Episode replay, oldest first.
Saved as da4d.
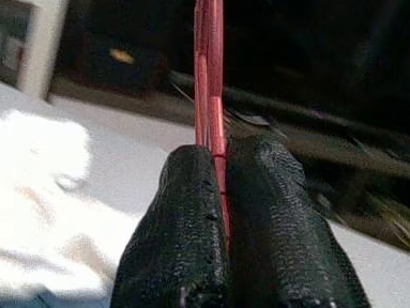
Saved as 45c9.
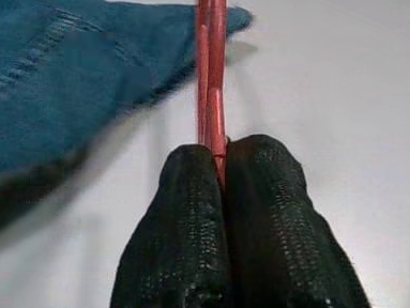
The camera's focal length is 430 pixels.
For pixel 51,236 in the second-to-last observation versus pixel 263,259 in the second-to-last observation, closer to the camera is pixel 263,259 in the second-to-last observation.
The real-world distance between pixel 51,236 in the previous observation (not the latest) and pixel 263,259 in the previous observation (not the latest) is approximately 11.4 inches.
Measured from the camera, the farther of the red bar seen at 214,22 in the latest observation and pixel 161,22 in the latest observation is pixel 161,22 in the latest observation.
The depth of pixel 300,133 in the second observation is 11.5 inches.
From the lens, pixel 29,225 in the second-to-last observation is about 12.7 inches away.
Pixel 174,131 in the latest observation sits 10.6 inches from the camera.
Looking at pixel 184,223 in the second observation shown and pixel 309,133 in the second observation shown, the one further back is pixel 309,133 in the second observation shown.
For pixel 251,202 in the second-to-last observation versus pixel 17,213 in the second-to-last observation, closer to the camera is pixel 251,202 in the second-to-last observation.
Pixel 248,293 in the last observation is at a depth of 2.5 inches.
